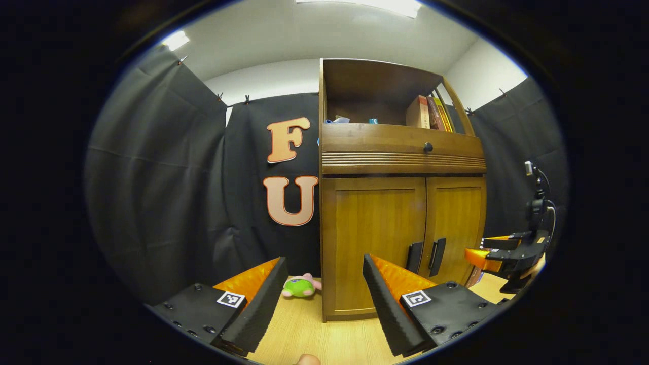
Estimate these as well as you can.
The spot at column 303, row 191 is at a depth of 883 millimeters.
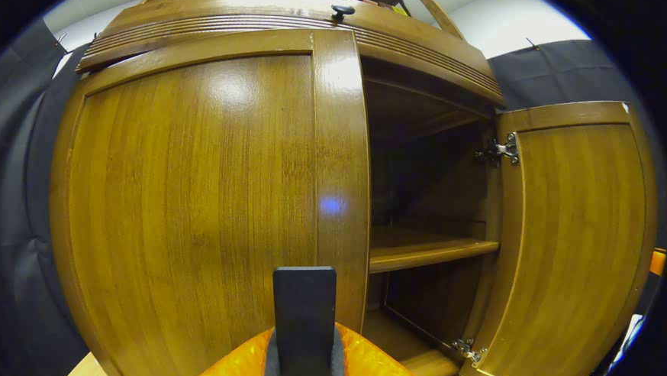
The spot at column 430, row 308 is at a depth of 437 millimeters.
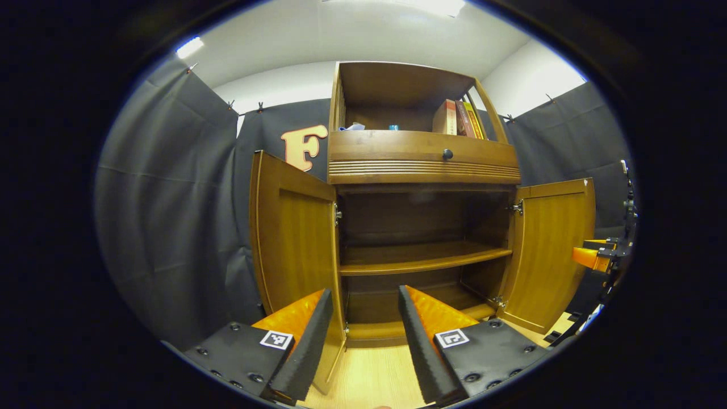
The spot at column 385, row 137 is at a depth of 422 millimeters.
